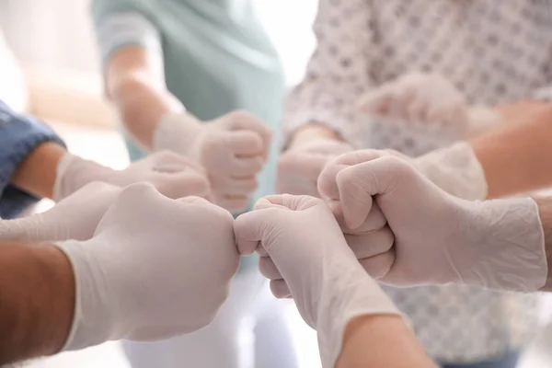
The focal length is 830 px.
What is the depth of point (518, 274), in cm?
68.4
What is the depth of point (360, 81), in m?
0.915
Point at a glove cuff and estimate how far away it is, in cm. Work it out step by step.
Position in the image: (86, 301)
Endpoints: (77, 241), (92, 345)
Size in pixels = √((92 − 77)² + (345 − 241)²) = 105 px
Physical size ≈ 7.4 cm
Depth = focal length × physical size ÷ size in pixels = 830 × 7.4 ÷ 105 = 58.5 cm
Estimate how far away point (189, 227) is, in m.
0.643
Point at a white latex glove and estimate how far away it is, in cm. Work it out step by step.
Position in the image: (440, 225)
Endpoints: (322, 174), (546, 273)
Size in pixels = √((546 − 322)² + (273 − 174)²) = 245 px
Physical size ≈ 20.3 cm
Depth = focal length × physical size ÷ size in pixels = 830 × 20.3 ÷ 245 = 68.8 cm
